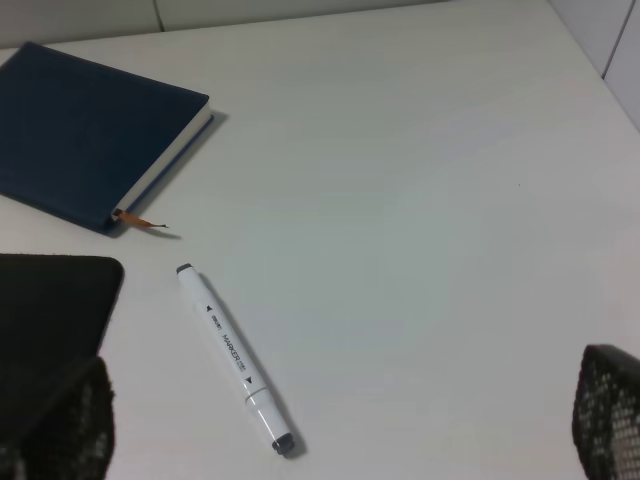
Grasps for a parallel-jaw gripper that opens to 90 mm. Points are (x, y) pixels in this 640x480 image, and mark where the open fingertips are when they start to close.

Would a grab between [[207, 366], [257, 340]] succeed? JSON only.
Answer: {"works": true}

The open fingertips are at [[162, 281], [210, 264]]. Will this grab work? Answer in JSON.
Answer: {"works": false, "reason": "off_balance"}

